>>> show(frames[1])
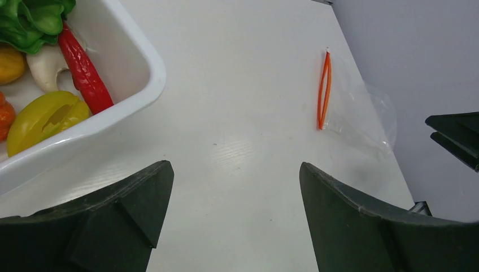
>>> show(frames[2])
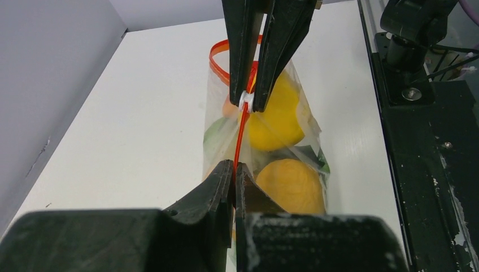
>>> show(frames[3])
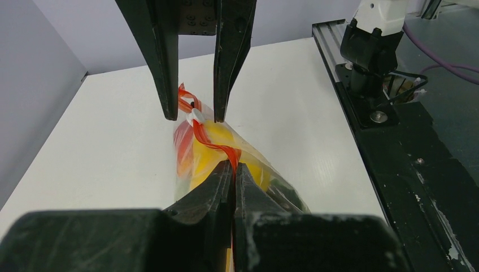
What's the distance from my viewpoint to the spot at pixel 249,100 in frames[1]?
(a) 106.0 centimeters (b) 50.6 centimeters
(b) 50.6 centimeters
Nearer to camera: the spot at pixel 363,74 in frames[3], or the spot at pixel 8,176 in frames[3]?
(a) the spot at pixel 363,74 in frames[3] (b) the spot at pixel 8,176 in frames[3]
(a) the spot at pixel 363,74 in frames[3]
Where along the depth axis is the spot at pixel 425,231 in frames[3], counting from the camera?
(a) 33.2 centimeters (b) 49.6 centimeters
(a) 33.2 centimeters
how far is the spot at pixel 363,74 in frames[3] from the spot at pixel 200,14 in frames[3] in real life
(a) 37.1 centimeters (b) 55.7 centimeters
(a) 37.1 centimeters
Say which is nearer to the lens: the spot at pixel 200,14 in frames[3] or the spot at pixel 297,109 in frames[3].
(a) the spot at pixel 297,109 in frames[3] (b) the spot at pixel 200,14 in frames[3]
(b) the spot at pixel 200,14 in frames[3]
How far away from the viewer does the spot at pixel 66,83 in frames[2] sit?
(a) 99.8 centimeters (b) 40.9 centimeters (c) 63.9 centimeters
(c) 63.9 centimeters
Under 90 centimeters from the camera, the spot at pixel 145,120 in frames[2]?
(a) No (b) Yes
(b) Yes
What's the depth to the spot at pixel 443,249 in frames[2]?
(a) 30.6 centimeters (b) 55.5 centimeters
(a) 30.6 centimeters
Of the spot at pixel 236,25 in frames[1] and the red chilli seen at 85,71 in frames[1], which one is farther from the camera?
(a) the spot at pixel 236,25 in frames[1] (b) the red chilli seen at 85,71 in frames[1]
(a) the spot at pixel 236,25 in frames[1]
